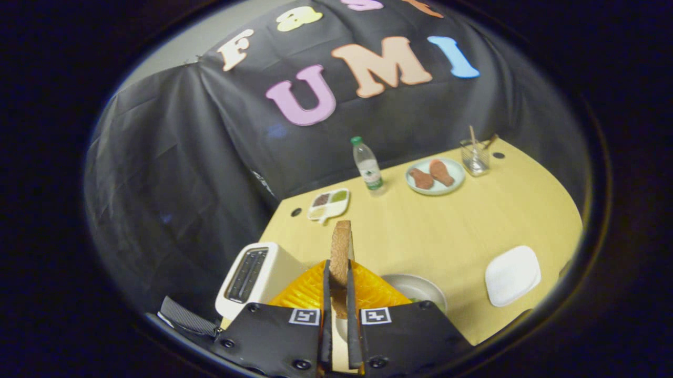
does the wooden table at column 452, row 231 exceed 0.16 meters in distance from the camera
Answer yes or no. Yes.
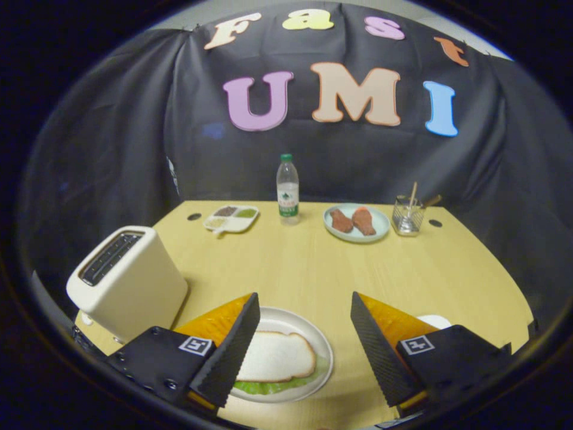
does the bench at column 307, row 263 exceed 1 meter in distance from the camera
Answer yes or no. No.
